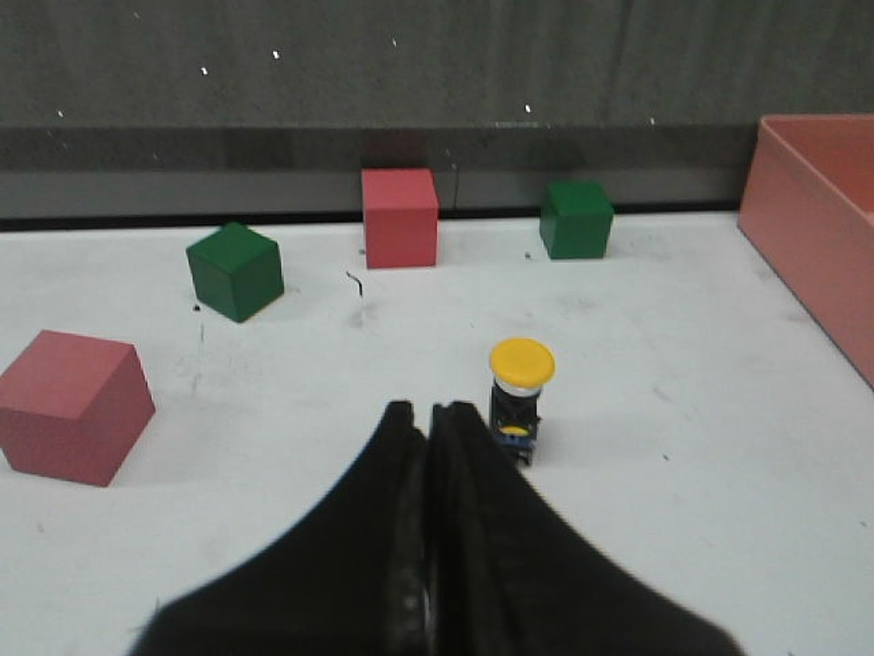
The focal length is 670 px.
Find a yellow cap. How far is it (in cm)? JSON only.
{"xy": [523, 362], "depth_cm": 37.6}
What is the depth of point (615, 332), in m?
0.516
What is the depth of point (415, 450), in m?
0.106
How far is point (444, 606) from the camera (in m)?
0.088
